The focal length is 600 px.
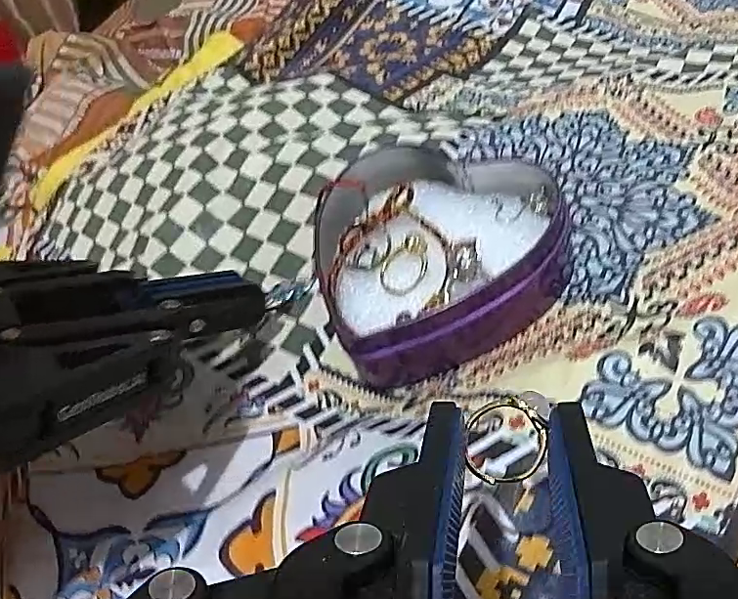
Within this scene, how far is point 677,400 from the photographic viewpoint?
0.155 meters

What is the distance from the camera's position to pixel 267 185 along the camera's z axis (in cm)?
31.0

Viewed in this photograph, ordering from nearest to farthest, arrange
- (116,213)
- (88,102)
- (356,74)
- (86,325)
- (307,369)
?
(86,325) < (307,369) < (116,213) < (356,74) < (88,102)

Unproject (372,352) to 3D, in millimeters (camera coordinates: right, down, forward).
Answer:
(1, 18, 205)

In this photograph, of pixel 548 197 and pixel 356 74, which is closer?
pixel 548 197

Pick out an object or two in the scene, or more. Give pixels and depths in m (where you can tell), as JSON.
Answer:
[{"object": "tin", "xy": [461, 322], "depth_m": 0.201}, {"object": "gold ring", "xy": [504, 442]}]

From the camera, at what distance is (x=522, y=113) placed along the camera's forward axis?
301mm

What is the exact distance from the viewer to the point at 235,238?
0.299 metres

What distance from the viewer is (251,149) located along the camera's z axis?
12.86 inches

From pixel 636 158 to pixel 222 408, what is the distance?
209mm

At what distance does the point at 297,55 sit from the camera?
42.8 cm

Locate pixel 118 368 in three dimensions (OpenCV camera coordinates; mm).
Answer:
(-72, 20, 162)

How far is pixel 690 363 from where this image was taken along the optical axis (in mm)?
160

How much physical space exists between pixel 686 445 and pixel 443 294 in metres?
0.100

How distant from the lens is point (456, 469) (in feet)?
0.323

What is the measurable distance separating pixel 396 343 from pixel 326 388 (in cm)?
4.5

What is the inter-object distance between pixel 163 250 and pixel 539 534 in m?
0.228

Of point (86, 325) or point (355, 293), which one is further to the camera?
point (355, 293)
